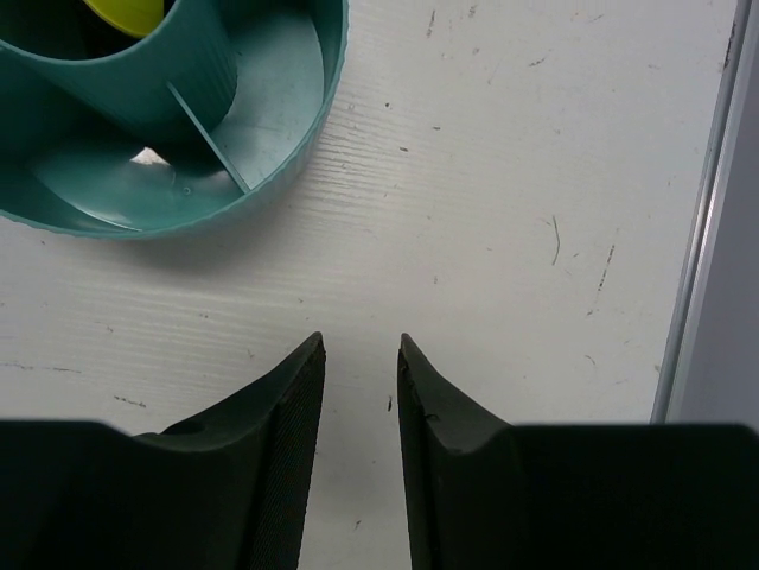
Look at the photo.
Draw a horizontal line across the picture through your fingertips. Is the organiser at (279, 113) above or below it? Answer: above
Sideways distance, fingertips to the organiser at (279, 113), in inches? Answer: 1.6 left
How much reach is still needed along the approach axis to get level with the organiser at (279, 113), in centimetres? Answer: 11.8
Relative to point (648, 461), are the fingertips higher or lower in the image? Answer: higher
